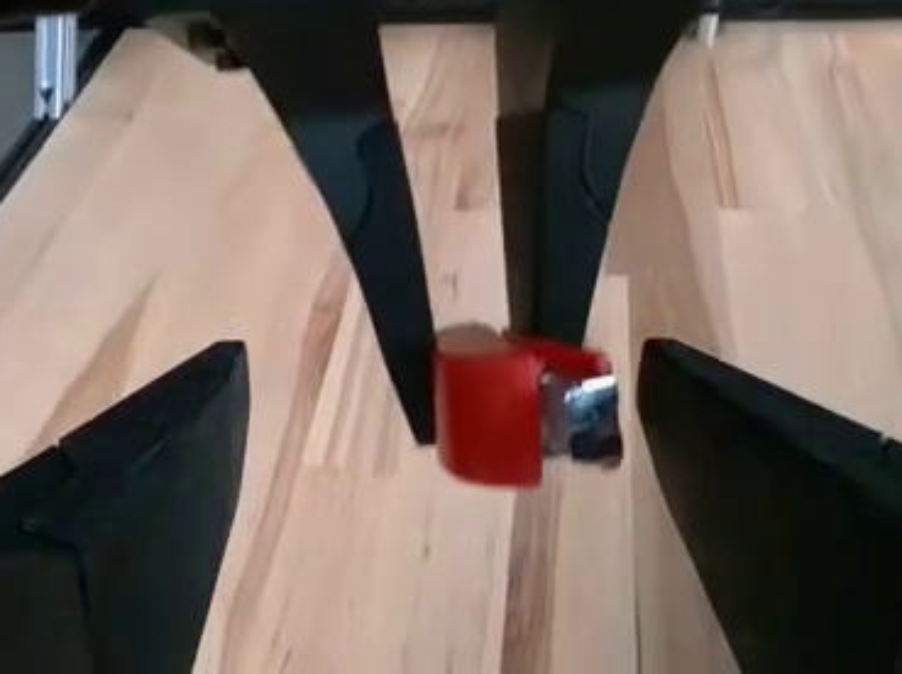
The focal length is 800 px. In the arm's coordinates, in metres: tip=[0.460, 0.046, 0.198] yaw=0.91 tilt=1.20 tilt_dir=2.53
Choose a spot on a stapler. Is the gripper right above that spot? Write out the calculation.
Stapler: at (502, 404)
Where the gripper would land: (458, 371)
Gap right in the picture ≈ 0.005 m
Gap up in the picture ≈ -0.006 m
Picture right, in the arm's axes = (cos(yaw), sin(yaw)) = (cos(0.91), sin(0.91)) = (0.614, 0.790)
Picture up, in the arm's axes = (-sin(yaw), cos(yaw)) = (-0.790, 0.614)
Move = gap right * picture right + gap up * picture up = 0.005 * (0.614, 0.790) + (-0.006) * (-0.790, 0.614) = (0.008, 0.000) m
Goal = tip + move = (0.460, 0.046) + (0.008, 0.000) = (0.468, 0.046) m
Distance to move = sqrt(0.008^2 + 0.000^2) = 0.008 m
Lined up (within 0.02 m)? 0.008 < 0.02, so yes
